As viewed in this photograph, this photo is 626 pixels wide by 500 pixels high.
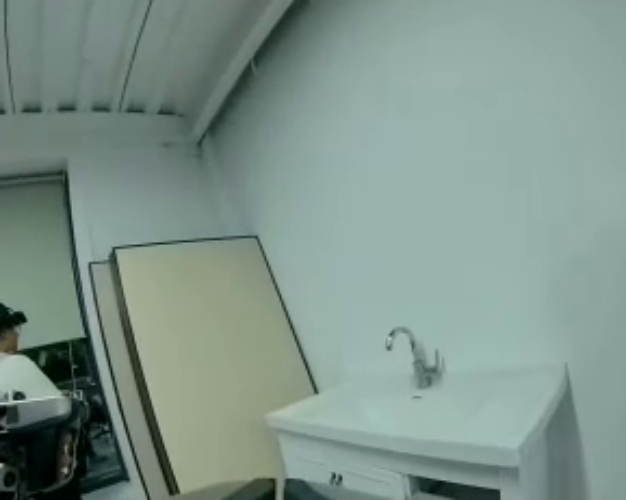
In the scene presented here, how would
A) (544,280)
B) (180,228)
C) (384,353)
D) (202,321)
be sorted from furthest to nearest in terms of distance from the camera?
(180,228) → (202,321) → (384,353) → (544,280)

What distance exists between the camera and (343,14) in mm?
1546

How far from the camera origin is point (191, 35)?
1885 mm

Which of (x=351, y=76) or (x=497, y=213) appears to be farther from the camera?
(x=351, y=76)

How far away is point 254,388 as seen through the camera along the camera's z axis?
5.409 feet

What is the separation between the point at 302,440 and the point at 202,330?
838 millimetres

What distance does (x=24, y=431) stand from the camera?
226mm

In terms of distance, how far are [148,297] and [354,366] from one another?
1170 mm

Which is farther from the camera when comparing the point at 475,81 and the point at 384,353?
the point at 384,353

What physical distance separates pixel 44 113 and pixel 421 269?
8.720 ft

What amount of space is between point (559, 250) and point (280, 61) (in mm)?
1805

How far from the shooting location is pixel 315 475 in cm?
111.8

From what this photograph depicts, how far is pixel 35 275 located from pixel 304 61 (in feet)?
7.213

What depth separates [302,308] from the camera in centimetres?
193.2

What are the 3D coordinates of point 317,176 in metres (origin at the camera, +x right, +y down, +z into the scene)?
(0.025, -0.397, 1.778)

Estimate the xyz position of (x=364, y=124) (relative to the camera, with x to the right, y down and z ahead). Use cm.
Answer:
(24.3, -58.5, 151.7)

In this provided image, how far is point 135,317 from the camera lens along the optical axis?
1520 mm

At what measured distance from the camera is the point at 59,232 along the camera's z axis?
6.556ft

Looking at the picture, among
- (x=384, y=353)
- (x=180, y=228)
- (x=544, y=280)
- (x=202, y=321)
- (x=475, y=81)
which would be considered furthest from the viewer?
(x=180, y=228)

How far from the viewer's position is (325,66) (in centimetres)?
167.0

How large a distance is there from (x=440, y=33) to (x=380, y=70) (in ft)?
1.031

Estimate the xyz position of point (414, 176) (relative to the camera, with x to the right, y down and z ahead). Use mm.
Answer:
(417, -308, 1344)

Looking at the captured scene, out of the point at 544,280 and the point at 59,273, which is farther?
the point at 59,273
